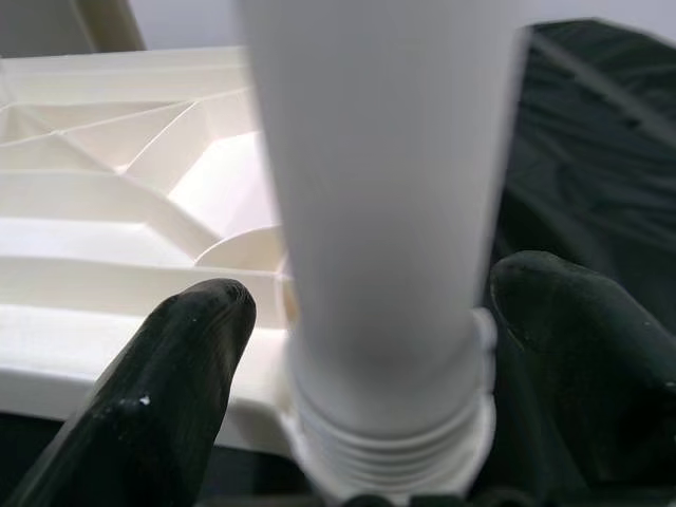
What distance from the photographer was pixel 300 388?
94 millimetres

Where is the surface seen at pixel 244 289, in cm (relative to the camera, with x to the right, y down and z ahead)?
(-2.1, 0.9, 9.4)

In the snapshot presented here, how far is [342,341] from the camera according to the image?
0.256ft

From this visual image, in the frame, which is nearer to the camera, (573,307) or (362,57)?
(362,57)

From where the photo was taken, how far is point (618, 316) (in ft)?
0.219

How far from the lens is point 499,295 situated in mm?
94

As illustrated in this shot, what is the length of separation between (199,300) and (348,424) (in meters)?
0.038

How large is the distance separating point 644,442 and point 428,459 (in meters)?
0.041

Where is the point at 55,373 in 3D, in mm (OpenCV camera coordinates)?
(-90, 40, 133)

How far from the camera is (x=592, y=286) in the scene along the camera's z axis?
7.4cm

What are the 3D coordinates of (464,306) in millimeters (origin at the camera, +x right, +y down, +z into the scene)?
(22, 10, 74)

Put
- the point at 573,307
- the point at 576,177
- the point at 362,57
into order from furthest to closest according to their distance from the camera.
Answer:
the point at 576,177
the point at 573,307
the point at 362,57

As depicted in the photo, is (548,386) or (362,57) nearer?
(362,57)

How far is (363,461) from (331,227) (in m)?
0.051

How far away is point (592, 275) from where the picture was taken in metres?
0.079

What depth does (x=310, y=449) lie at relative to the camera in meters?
0.095

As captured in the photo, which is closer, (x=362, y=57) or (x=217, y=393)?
(x=362, y=57)

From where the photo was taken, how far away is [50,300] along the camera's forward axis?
0.154 meters

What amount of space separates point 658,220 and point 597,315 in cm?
23.7

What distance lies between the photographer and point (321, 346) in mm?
84

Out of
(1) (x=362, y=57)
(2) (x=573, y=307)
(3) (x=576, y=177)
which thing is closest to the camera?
(1) (x=362, y=57)

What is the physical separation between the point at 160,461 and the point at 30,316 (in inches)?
4.94
